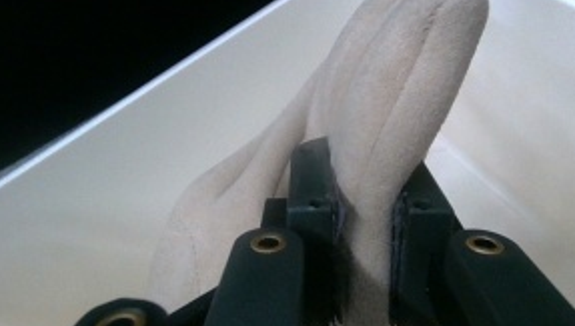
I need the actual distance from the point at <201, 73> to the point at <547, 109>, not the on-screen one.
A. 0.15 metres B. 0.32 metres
A
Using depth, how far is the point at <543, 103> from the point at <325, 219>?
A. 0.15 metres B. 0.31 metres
A
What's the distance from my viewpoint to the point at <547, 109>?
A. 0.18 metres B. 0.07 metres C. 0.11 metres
A
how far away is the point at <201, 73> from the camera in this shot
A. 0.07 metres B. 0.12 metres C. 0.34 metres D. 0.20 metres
D
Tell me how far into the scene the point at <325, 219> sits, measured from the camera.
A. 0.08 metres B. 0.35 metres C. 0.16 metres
A
